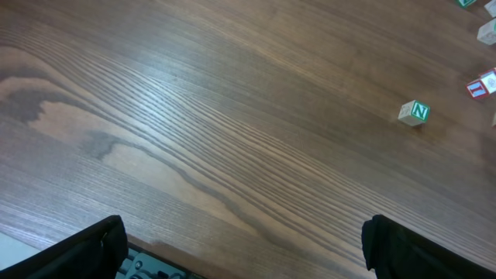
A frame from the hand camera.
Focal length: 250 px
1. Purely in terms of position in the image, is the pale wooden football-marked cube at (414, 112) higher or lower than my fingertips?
Higher
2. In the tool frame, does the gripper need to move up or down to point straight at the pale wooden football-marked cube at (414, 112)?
Down
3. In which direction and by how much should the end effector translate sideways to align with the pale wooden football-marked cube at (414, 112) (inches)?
10.7 inches to the right
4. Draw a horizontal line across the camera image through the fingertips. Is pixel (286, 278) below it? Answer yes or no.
Yes
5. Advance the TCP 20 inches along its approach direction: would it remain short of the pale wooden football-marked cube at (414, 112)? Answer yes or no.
No
